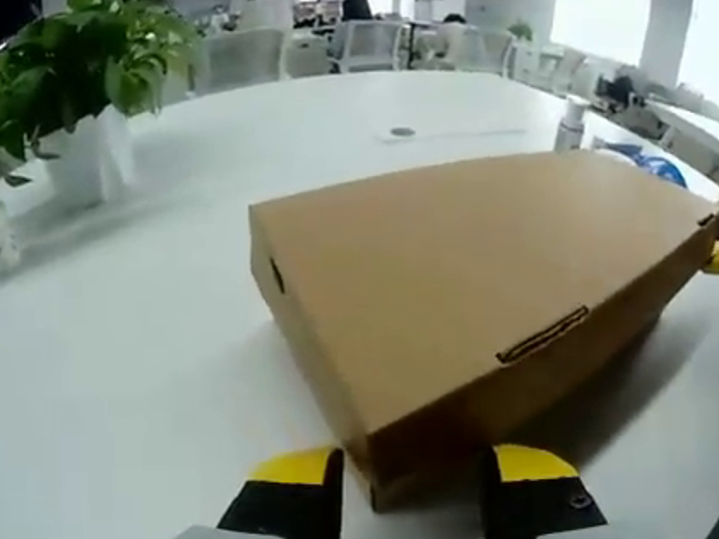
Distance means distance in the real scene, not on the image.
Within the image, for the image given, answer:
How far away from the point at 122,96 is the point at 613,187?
1.482 ft

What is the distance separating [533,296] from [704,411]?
221 millimetres

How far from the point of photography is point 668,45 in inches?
106.24

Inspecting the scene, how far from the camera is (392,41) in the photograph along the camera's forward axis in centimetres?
253.0

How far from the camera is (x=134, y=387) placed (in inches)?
8.08

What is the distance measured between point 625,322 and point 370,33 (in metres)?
2.881

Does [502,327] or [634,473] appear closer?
[502,327]

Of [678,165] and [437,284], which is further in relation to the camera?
[678,165]

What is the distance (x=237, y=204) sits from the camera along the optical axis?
377 millimetres

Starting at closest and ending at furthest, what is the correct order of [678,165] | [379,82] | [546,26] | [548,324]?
1. [548,324]
2. [678,165]
3. [379,82]
4. [546,26]

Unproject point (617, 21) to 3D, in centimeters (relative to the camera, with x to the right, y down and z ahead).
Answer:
(338.5, -359.0, 318.5)

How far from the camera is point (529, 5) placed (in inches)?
167.43

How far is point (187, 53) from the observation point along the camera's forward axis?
0.438m

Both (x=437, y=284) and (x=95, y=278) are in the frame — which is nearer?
(x=437, y=284)

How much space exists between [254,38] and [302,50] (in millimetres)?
1231

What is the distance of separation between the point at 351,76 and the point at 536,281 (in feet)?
3.316

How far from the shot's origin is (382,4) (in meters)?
4.486

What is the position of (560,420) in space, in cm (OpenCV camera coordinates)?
(11.9, 9.0, 18.0)

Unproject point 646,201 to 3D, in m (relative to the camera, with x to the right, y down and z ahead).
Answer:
(0.178, -0.047, 0.174)

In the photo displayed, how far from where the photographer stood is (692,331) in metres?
0.221

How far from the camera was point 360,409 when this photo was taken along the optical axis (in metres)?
0.085

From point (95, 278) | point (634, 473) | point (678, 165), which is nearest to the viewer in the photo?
point (634, 473)

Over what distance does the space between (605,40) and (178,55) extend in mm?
5606
